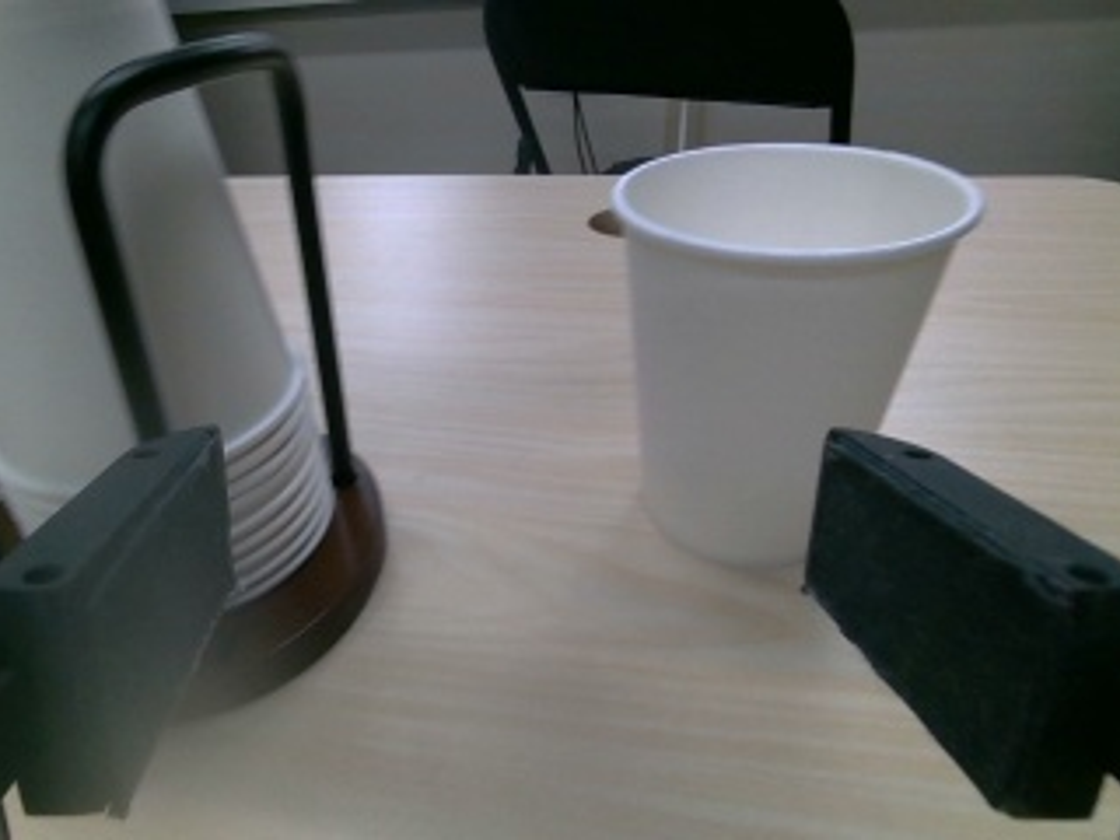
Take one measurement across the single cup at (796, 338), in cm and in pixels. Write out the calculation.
Real size ≈ 10.7 cm
Edge pixels: (796, 145), (796, 561)
Size in pixels = 561 - 145 = 416 px
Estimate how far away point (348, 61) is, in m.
1.529
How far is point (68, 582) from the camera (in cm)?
6.3
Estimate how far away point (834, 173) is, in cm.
19.3
